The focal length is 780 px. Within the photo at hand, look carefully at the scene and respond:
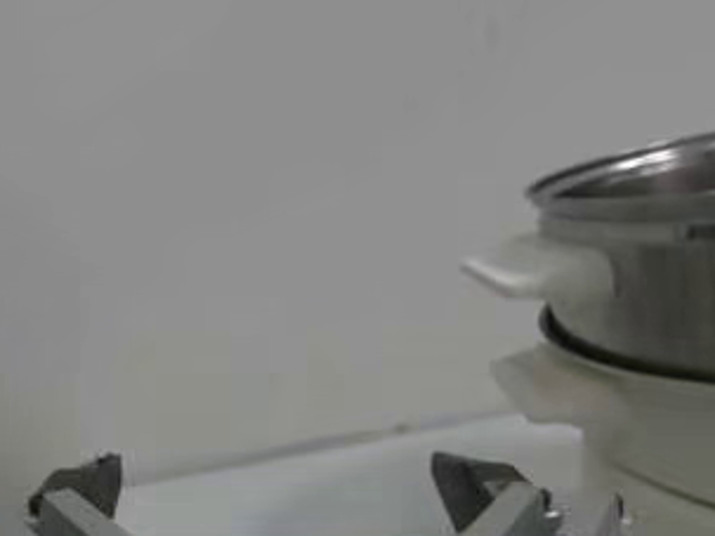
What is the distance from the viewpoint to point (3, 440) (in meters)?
0.68

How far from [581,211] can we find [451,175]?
338 millimetres

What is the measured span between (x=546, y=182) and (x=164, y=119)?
13.36 inches

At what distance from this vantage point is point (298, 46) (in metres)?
0.65

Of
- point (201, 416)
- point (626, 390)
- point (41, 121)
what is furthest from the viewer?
point (201, 416)

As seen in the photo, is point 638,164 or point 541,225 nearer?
point 541,225

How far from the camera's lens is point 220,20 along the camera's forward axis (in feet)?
2.11

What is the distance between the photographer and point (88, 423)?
0.68 meters

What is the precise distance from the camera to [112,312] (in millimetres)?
670

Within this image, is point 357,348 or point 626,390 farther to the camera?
point 357,348

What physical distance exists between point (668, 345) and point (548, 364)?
0.241 feet

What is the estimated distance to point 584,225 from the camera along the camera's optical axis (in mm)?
348

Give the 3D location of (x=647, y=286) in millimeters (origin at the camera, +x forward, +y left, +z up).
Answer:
(330, -114, -8)

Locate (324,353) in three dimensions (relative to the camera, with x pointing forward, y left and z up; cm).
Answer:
(69.4, 3.2, -7.6)

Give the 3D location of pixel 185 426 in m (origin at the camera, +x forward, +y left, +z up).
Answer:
(0.692, 0.158, -0.144)

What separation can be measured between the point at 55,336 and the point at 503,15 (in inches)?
18.61

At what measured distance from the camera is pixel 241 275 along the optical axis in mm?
677

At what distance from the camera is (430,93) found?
2.192ft

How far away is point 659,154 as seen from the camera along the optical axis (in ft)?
1.68

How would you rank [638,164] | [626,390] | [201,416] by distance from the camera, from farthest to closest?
[201,416]
[638,164]
[626,390]

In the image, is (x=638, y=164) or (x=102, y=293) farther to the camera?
(x=102, y=293)

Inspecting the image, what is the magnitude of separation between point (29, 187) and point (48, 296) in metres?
0.10

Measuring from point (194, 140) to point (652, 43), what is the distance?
0.39 metres
